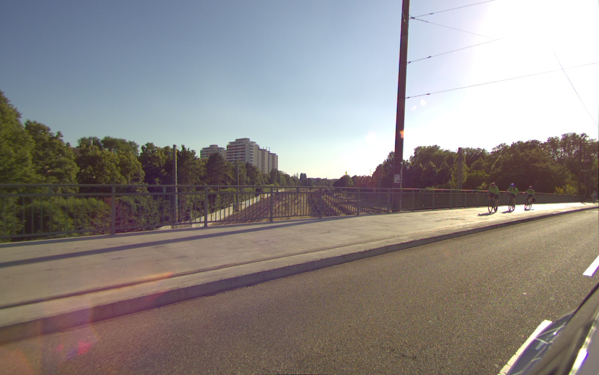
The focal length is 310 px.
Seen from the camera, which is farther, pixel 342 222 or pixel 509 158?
pixel 509 158

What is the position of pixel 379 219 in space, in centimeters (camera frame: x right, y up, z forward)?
(318, -130, 1170)

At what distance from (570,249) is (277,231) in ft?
23.8

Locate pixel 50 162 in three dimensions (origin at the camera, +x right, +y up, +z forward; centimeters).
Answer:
(-3323, 285, 4200)

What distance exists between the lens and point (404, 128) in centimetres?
1640

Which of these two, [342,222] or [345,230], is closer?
[345,230]

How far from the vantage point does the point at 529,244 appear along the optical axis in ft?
27.0

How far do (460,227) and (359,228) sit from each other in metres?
3.68

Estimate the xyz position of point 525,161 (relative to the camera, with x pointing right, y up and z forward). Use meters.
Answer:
(50.45, 4.73, 67.94)

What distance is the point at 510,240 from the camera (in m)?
8.80

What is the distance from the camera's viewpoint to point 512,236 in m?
9.70

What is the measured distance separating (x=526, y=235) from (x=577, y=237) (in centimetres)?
123

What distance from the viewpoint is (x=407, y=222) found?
36.5ft

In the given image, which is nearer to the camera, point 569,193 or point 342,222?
point 342,222

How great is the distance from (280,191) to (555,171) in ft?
231

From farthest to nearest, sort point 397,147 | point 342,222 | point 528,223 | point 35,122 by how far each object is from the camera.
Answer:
point 35,122 > point 397,147 > point 528,223 > point 342,222

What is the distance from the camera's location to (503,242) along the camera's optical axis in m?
8.52

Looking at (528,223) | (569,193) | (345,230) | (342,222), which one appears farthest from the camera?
(569,193)

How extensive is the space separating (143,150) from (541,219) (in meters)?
73.1

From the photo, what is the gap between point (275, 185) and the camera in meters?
10.8

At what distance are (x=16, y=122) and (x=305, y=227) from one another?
43.6 m

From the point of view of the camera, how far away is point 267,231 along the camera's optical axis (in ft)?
27.4

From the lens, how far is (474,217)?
13.7m
